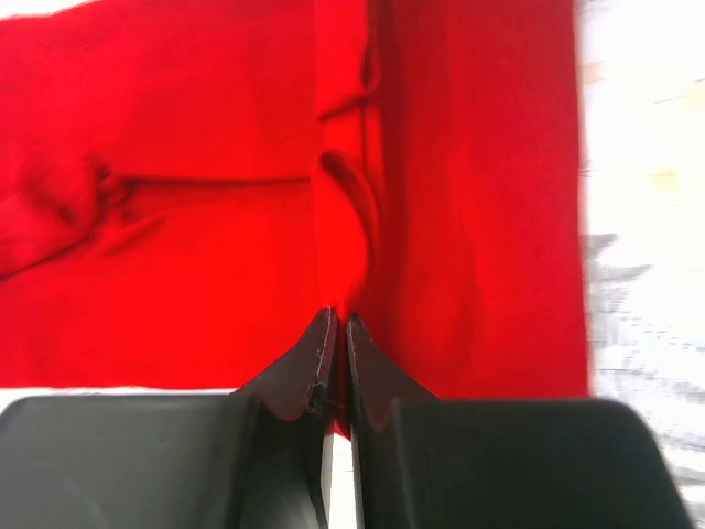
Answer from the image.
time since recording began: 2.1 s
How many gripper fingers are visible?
There are two gripper fingers visible.
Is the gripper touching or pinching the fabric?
Yes, the tips of the gripper are closed on a fold of the fabric.
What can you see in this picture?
I can see a red piece of fabric, two dark gripper fingers, and a pale surface with faint grey and yellowish patterning.
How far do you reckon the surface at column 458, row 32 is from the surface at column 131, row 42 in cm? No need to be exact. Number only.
18
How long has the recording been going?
The recording has been going for 2.1 s.
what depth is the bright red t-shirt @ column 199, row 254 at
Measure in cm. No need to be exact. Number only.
23
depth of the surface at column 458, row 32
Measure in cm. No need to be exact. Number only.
19
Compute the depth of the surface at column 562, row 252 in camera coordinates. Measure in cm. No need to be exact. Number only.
19
